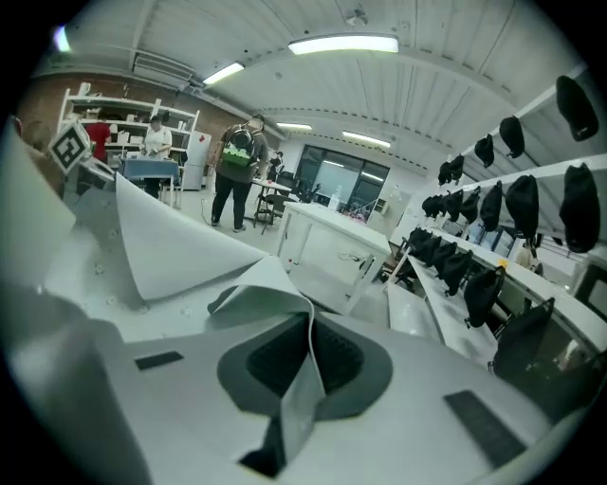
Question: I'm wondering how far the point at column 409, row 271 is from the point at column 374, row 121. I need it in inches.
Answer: 127.1 inches

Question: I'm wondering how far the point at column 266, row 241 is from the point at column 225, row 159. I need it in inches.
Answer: 47.6 inches

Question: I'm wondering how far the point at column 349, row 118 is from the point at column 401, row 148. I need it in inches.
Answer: 66.6 inches

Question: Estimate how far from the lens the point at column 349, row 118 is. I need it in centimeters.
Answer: 270.7 centimeters

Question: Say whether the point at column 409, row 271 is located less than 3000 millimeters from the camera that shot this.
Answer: yes

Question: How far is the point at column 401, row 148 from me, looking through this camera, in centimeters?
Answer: 313.9 centimeters

